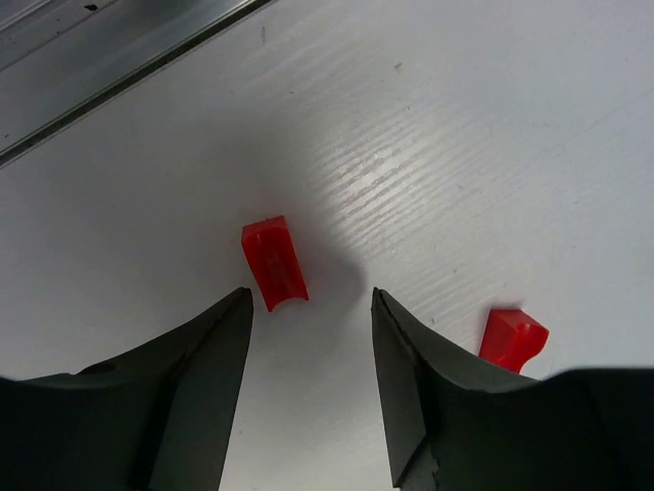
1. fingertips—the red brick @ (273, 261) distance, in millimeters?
Right now, the red brick @ (273, 261) is 20 mm from the gripper tips.
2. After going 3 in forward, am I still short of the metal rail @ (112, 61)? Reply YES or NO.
NO
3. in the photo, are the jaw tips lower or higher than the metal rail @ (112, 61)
In the photo, the jaw tips appear lower than the metal rail @ (112, 61).
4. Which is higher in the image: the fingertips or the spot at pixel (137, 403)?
In the image, the fingertips appear higher than the spot at pixel (137, 403).
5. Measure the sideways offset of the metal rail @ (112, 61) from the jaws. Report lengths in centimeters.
To line the gripper up with the metal rail @ (112, 61), it needs to move 6.0 cm left.
